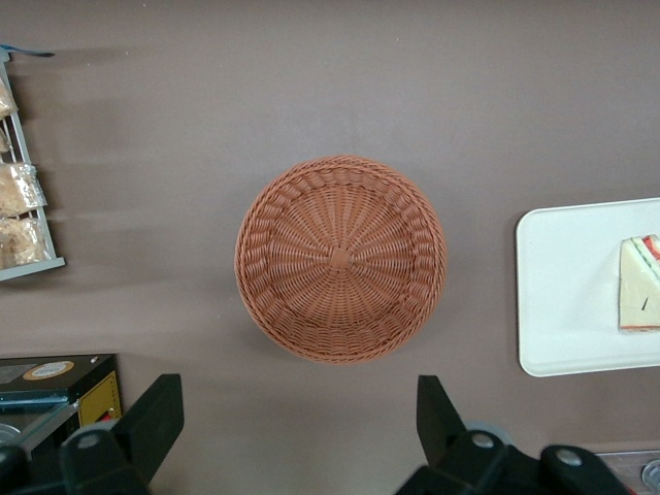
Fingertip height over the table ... 446 mm
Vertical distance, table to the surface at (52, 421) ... 153 mm
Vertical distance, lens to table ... 600 mm
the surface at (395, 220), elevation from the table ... 16 mm
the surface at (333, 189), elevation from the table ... 17 mm
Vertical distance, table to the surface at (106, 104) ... 0 mm
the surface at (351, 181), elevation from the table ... 24 mm
